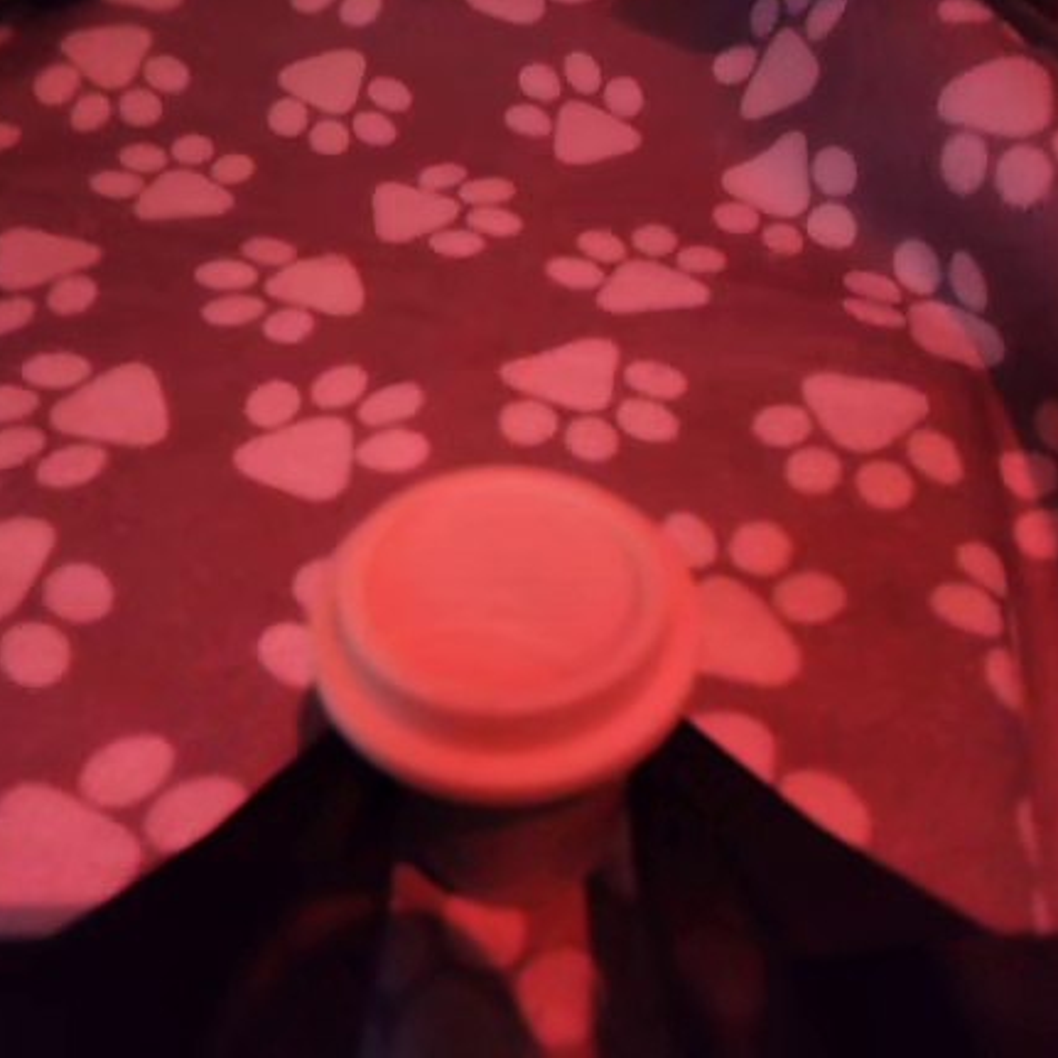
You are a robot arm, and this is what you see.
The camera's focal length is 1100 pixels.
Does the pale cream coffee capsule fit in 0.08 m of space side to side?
yes
